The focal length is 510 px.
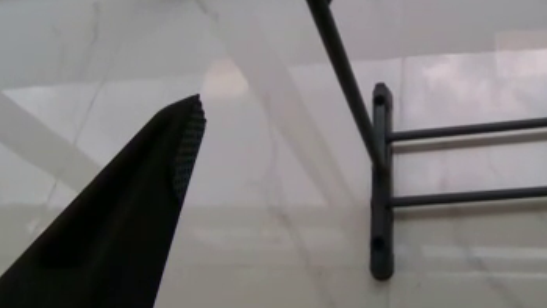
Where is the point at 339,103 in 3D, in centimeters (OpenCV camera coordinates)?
(14.3, -10.7, 107.5)

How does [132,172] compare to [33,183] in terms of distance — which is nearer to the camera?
[132,172]

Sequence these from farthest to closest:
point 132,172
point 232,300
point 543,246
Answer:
1. point 232,300
2. point 543,246
3. point 132,172

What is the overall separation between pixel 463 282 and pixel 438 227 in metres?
0.10

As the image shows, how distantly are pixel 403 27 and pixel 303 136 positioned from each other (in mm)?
343

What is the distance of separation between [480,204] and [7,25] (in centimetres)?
142.4

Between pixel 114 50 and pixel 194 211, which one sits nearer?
pixel 194 211

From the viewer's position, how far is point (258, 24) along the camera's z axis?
1.28 m

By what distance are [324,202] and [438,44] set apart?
0.43 meters

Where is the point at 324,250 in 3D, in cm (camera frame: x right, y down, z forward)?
(9.4, 17.3, 92.7)

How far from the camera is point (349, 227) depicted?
36.68 inches

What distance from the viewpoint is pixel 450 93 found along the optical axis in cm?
98.9

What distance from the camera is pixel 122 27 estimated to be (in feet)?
4.72

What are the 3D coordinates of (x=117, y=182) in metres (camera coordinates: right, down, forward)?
(-0.050, 0.009, 0.180)

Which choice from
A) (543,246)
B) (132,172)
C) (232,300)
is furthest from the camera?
(232,300)

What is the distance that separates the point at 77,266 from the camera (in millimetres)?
156

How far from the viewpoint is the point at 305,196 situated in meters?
1.00

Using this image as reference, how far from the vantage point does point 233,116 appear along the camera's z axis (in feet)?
3.80

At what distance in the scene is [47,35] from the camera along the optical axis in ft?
5.00

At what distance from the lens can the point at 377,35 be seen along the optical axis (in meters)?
1.13

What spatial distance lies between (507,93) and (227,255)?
622 millimetres

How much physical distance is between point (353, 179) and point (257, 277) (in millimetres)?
252

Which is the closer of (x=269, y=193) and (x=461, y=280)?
(x=461, y=280)
